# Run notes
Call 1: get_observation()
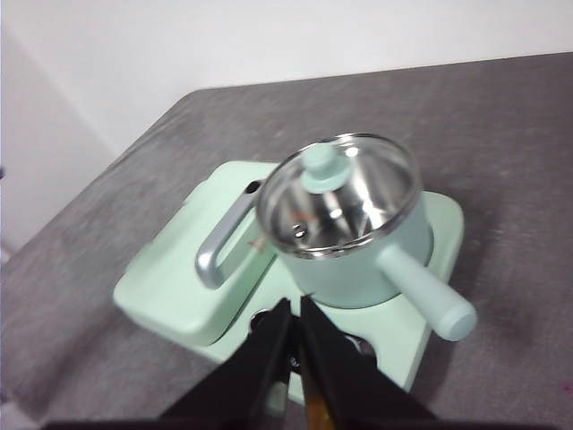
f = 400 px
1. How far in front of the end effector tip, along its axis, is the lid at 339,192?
about 23.4 cm
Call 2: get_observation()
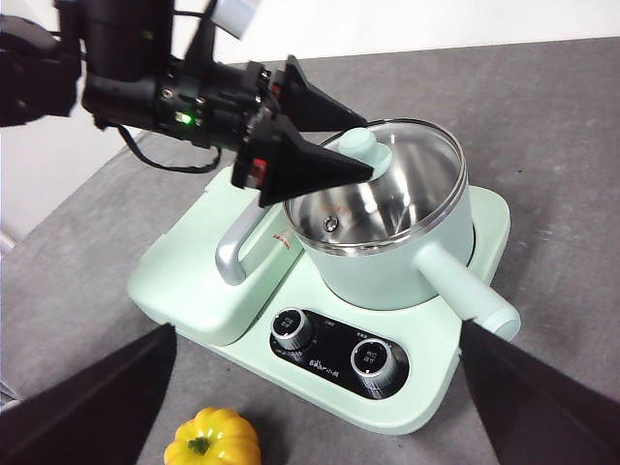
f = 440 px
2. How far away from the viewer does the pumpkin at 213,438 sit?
about 36.8 cm
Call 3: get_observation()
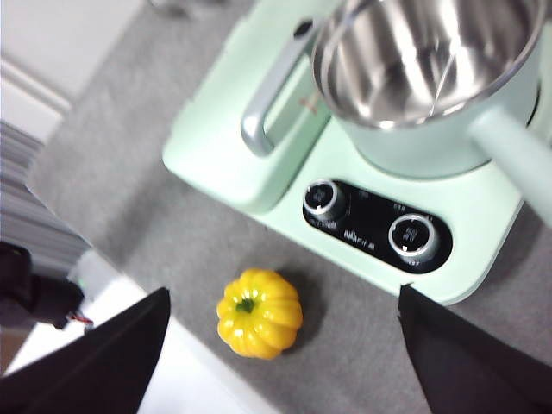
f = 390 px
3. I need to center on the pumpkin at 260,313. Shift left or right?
left
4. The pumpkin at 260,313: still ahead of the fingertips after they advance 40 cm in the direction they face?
nope
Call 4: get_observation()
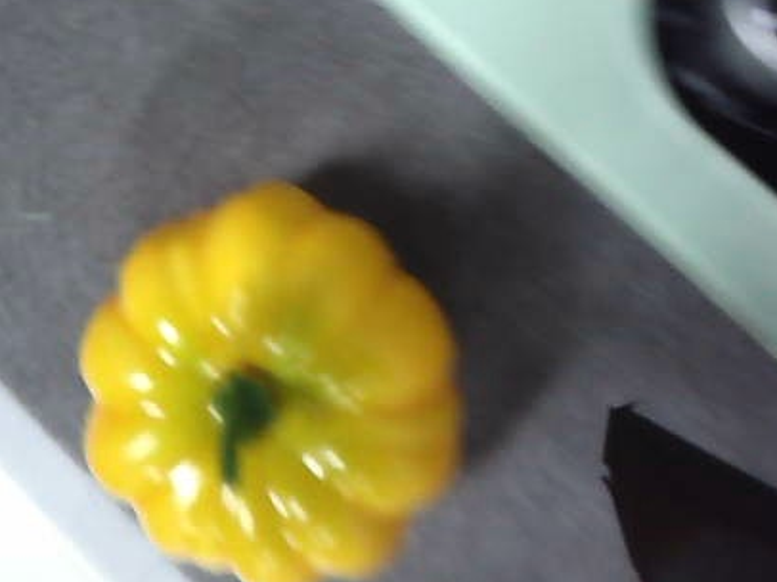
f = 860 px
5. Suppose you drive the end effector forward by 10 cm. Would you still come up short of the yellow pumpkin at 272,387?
nope
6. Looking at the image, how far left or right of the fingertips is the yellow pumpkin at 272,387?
left by 0.4 cm
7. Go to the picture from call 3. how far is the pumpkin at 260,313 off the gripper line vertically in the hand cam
down by 14.5 cm
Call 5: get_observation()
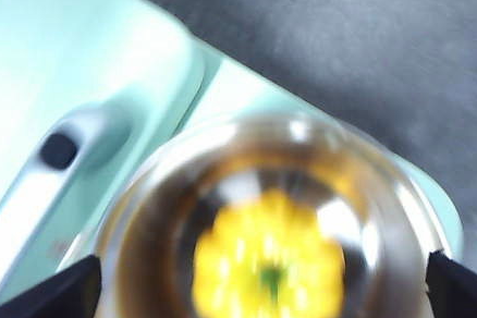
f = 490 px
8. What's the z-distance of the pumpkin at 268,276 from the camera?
about 23.6 cm
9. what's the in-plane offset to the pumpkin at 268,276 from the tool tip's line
right by 0.2 cm; down by 6.9 cm
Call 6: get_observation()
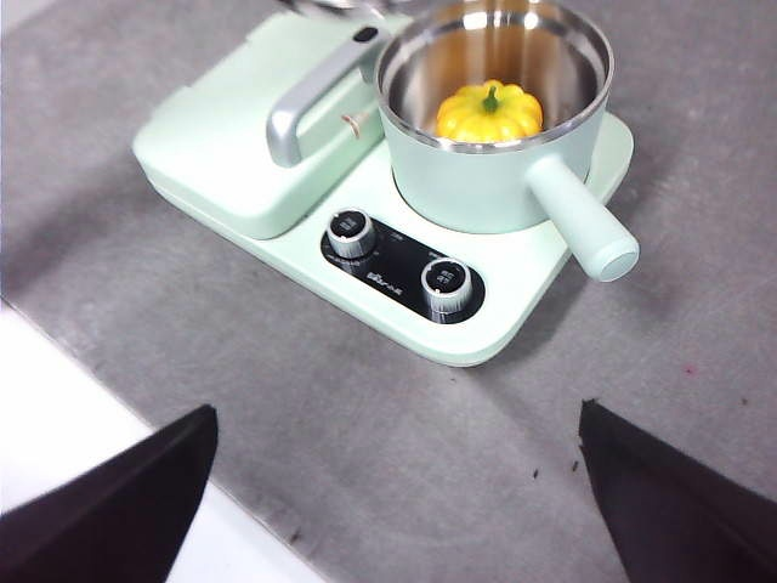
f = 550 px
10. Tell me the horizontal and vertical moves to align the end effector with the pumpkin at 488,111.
right by 6.4 cm; up by 4.9 cm
